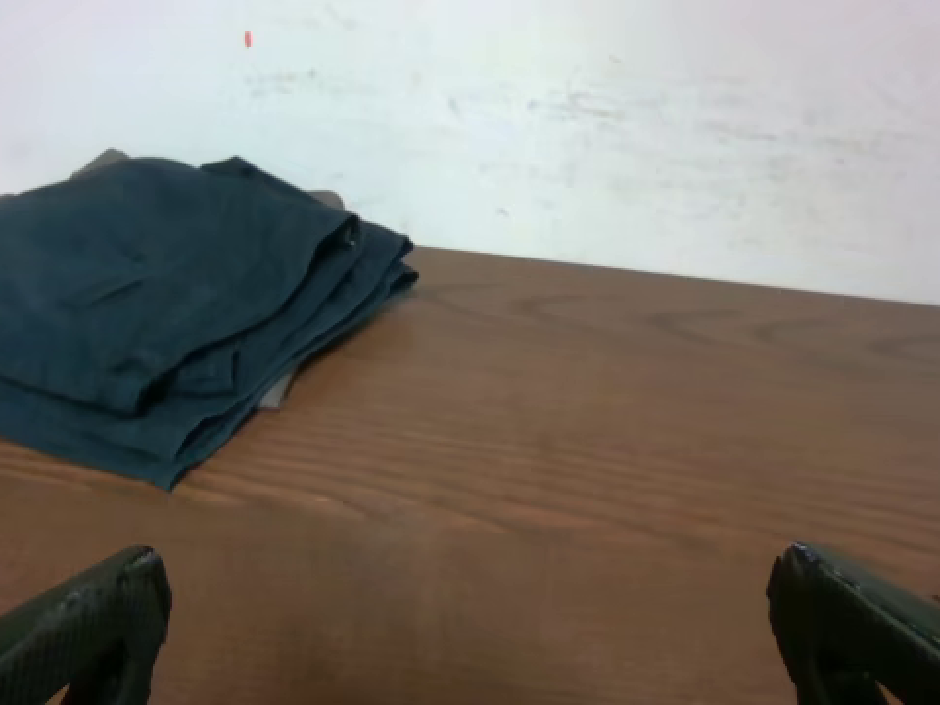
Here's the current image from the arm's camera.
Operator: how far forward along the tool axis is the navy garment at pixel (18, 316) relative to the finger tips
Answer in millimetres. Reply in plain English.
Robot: The forward offset of the navy garment at pixel (18, 316) from the gripper's fingertips along the gripper's pointing direction is 256 millimetres.
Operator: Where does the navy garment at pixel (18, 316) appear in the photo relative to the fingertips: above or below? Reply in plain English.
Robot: In the photo, the navy garment at pixel (18, 316) is above the fingertips.
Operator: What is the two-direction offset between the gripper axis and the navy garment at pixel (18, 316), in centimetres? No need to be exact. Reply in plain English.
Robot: Aligning the claw with the navy garment at pixel (18, 316) in the gripper's frame takes 25 centimetres to the left and 6 centimetres down.
